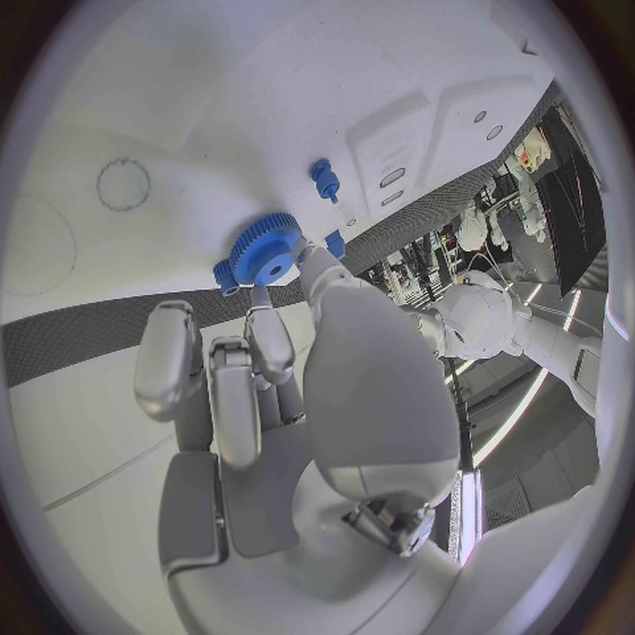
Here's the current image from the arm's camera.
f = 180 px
camera range gap the spot at x=392, y=226 over the spot at x=369, y=147 = 0.194 m
closer one (the spot at x=295, y=189, the spot at x=302, y=140) = The spot at x=302, y=140
the spot at x=339, y=132 distance from viewpoint = 0.075 m
the spot at x=228, y=159 vs the spot at x=402, y=148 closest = The spot at x=228, y=159
estimated 3D distance, the spot at x=228, y=159 to the spot at x=295, y=189 = 0.052 m
